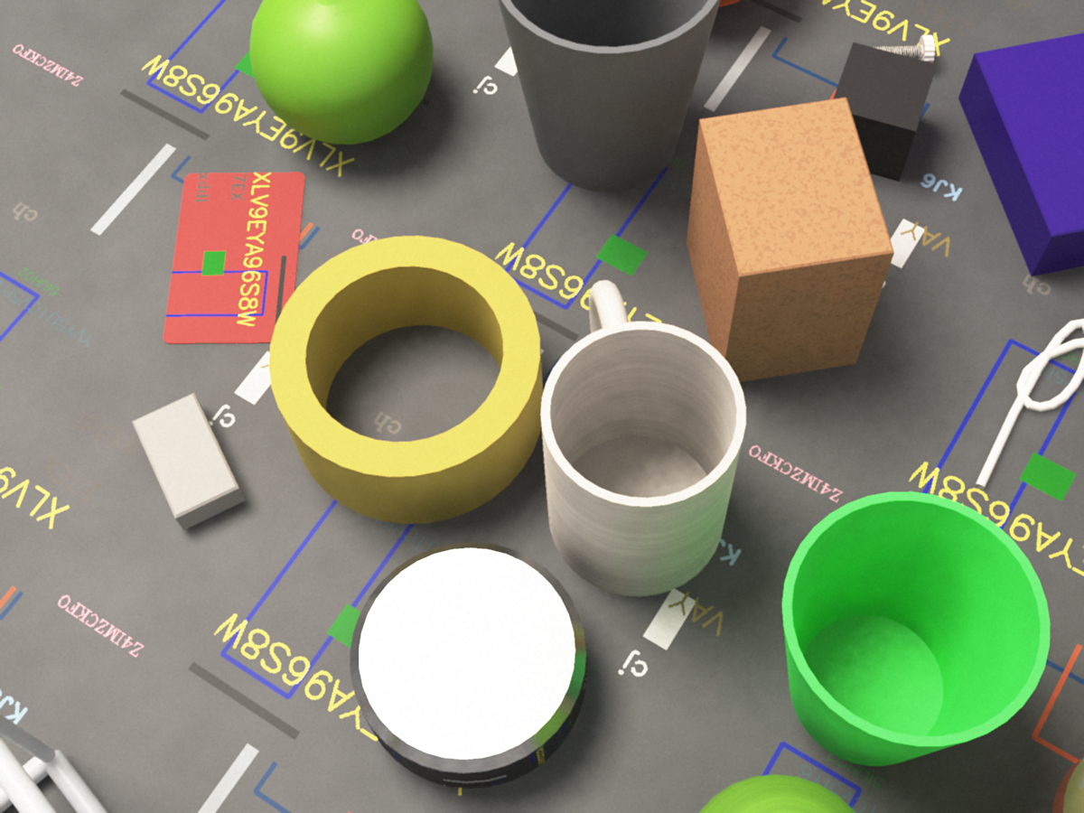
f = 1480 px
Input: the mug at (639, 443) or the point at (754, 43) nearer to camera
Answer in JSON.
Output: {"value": "mug at (639, 443)"}
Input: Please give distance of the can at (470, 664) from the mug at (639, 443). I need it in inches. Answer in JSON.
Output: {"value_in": 4.8}
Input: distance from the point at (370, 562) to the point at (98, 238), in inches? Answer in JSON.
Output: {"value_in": 7.8}
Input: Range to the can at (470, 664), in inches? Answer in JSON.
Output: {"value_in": 20.6}
